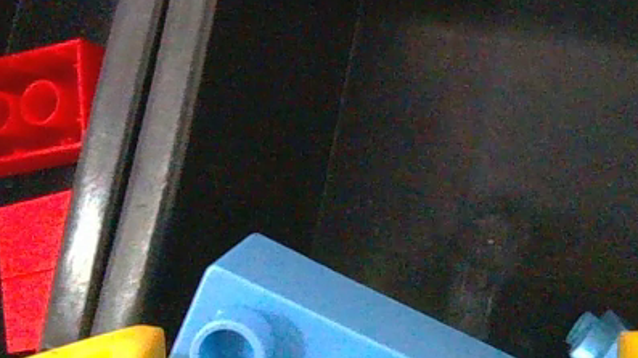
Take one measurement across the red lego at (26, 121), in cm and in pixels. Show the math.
Actual size ≈ 3.5 cm
Opposite edges: (13, 55), (36, 170)
Apparent size = √((36 - 13)² + (170 - 55)²) = 117 px
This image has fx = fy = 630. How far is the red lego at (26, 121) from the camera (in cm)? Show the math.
Depth = focal length × actual size / apparent size = 630 × 3.5 / 117 = 18.8 cm
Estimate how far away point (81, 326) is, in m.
0.106
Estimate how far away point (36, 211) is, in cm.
16.8
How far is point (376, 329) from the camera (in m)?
0.083
